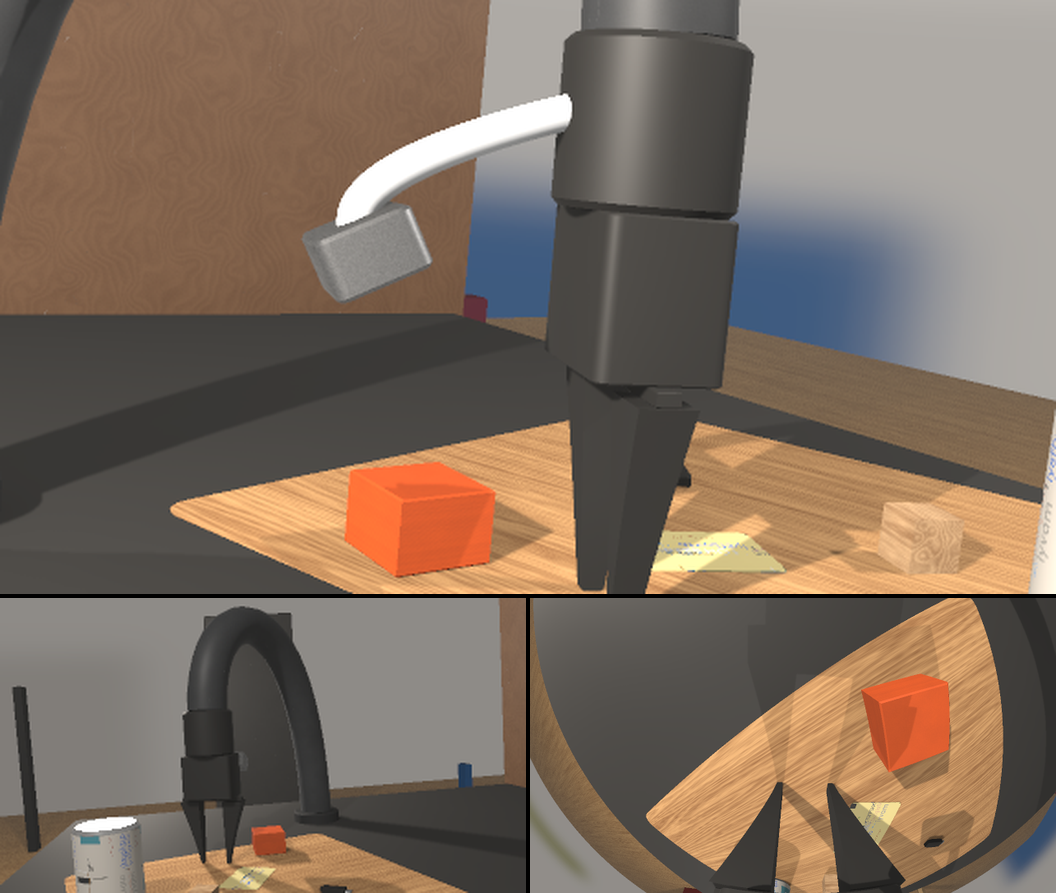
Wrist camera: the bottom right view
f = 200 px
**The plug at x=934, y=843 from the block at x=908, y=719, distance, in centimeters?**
About 22.3cm apart.

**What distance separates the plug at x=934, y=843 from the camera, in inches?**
About 7.9in from the camera.

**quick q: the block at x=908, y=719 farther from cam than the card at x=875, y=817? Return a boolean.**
False

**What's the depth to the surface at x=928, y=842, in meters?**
I'd estimate 0.200m.

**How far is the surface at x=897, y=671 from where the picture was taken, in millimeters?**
The camera is 117mm from the surface at x=897, y=671.

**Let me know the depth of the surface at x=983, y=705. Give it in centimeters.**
Roughly 12.1cm from the viewpoint.

